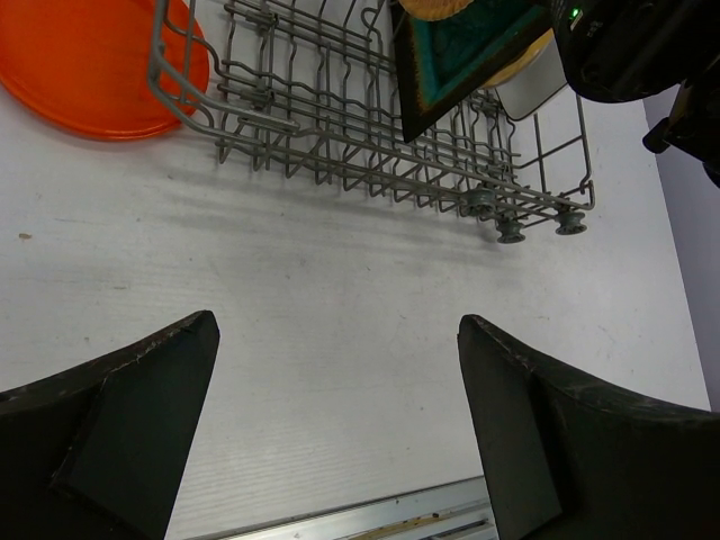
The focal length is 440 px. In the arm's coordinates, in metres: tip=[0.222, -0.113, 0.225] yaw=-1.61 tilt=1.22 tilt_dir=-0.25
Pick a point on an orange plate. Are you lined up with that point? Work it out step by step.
Orange plate: pixel (79, 68)
Going straight down, the gripper lands at: (202, 363)
Offset right in the picture ≈ -0.112 m
Offset up in the picture ≈ 0.209 m
Picture right, in the arm's axes = (cos(yaw), sin(yaw)) = (cos(-1.61), sin(-1.61)) = (-0.039, -0.999)
Picture up, in the arm's axes = (-sin(yaw), cos(yaw)) = (0.999, -0.039)
Move = offset right × picture right + offset up × picture up = -0.112 × (-0.039, -0.999) + 0.209 × (0.999, -0.039) = (0.213, 0.104) m
New position = tip + move = (0.222, -0.113) + (0.213, 0.104) = (0.435, -0.009) m
Length of the move = √(0.213² + 0.104²) = 0.237 m
Lined up (within 0.02 m)? 0.237 ≥ 0.02, so no
